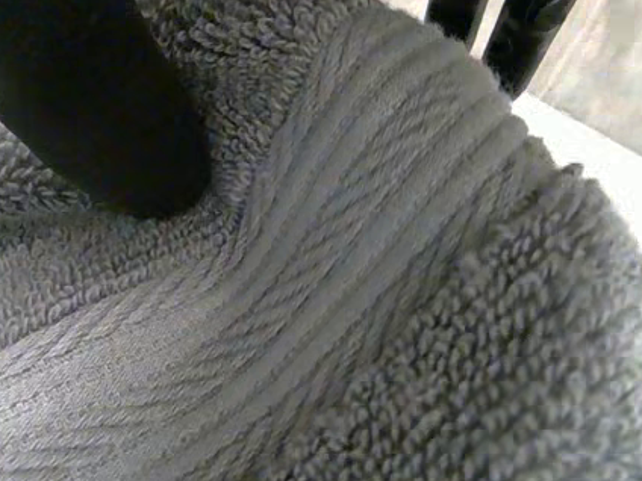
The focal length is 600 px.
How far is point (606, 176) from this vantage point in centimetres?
52.6

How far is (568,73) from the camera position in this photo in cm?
64.0

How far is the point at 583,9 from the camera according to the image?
620 mm

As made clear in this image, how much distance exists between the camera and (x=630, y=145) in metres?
0.615

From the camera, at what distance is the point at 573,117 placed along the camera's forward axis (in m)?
0.644

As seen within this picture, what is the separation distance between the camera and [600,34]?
24.16 inches

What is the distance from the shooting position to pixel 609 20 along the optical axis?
0.606 m
